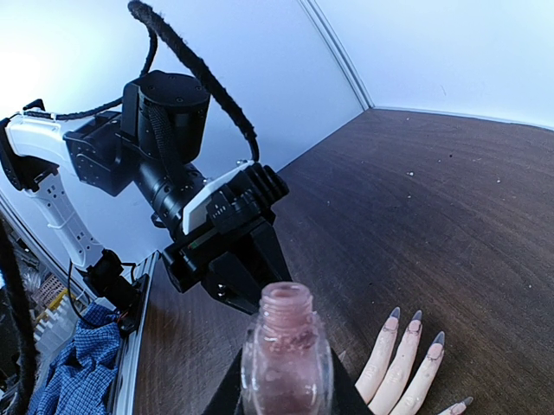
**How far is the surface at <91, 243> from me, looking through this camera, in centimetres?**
Roughly 47.9 cm from the viewpoint.

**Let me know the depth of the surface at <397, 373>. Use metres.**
Roughly 0.177 m.

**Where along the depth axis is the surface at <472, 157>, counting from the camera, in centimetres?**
Depth: 35.1 cm.

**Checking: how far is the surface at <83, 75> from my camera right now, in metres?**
I'd say 0.556 m.

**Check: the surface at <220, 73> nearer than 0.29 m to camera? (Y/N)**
N.

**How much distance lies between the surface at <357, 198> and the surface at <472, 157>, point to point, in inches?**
Looks like 7.3 in.

